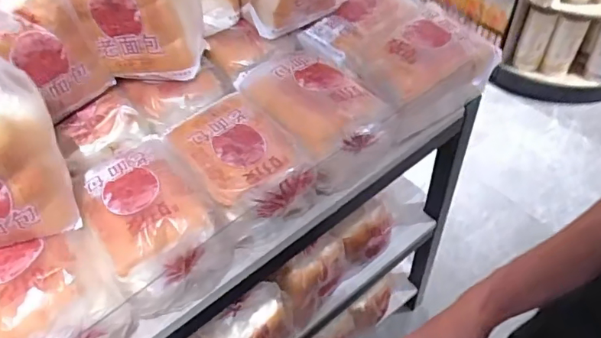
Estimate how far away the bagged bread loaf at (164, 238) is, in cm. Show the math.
Opposite edges: (117, 154), (198, 298)
Actual span ≈ 21.1 cm
Span in the image = √((198 − 117)² + (298 − 154)²) = 165 px
Focal length ≈ 490 px
Distance = focal length × actual span ÷ span in the image = 490 × 21.1 ÷ 165 = 62.7 cm
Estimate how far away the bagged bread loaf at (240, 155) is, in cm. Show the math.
Opposite edges: (204, 109), (288, 212)
Actual span ≈ 18.4 cm
Span in the image = √((288 − 204)² + (212 − 109)²) = 133 px
Distance = focal length × actual span ÷ span in the image = 490 × 18.4 ÷ 133 = 67.8 cm
